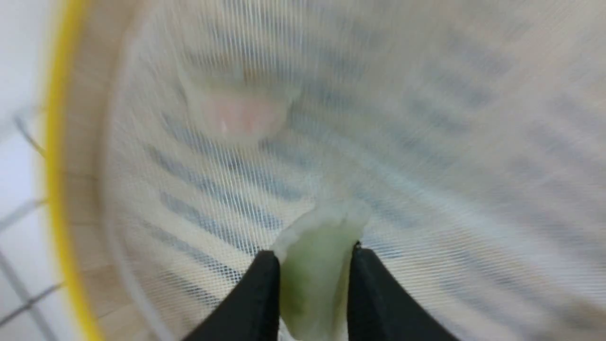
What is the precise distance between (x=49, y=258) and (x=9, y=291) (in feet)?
0.080

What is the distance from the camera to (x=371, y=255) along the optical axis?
0.112 m

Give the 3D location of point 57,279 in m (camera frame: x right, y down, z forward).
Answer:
(-0.115, 0.048, 0.199)

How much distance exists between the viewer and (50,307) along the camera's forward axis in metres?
0.199

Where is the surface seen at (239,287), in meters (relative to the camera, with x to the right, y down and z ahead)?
(-0.014, 0.024, 0.094)

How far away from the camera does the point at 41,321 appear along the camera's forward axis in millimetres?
198

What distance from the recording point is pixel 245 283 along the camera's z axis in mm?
95

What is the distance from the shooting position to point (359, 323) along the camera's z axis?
103 mm

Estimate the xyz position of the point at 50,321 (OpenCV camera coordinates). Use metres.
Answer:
(-0.117, 0.068, 0.198)

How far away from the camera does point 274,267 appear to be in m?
0.104

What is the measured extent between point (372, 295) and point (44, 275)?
175mm

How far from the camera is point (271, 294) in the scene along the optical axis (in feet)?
0.318

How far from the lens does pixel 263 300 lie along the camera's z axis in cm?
8.9

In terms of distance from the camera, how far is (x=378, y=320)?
0.271ft
